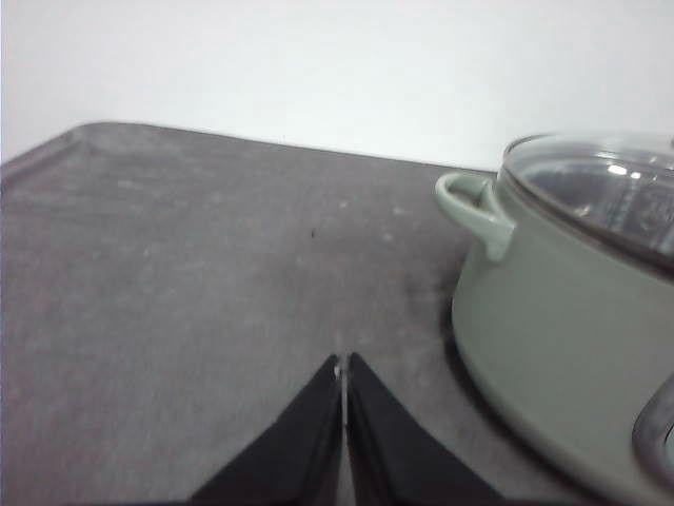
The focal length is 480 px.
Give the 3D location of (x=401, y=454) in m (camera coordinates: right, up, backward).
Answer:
(0.008, -0.034, -0.079)

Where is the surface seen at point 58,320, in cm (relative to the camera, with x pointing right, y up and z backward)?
(-19.6, -4.6, -32.3)

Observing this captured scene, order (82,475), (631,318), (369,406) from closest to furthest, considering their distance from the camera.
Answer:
(369,406) → (631,318) → (82,475)

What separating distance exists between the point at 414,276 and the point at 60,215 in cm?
33.3

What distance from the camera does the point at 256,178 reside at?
59.9 cm

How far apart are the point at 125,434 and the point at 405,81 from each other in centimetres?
59.7

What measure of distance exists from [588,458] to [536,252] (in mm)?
101

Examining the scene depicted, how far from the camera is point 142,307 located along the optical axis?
0.348 metres

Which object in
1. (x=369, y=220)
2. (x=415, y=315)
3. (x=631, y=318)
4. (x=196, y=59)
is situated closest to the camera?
(x=631, y=318)

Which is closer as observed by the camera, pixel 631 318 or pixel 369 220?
pixel 631 318

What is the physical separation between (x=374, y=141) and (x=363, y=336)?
45.6cm

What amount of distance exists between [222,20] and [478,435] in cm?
62.0

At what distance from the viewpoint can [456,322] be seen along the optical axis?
12.61 inches

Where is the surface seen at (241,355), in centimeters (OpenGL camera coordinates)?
(-7.2, -6.9, -31.8)

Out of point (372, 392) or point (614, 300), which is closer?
point (372, 392)

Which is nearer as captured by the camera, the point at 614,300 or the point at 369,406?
the point at 369,406

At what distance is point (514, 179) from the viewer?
264 millimetres

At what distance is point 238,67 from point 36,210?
1.160ft

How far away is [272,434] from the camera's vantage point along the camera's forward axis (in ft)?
0.284

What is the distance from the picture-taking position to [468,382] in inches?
12.76

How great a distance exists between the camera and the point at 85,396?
0.272m

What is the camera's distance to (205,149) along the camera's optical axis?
2.195ft

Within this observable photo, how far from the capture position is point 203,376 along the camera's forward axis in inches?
11.72
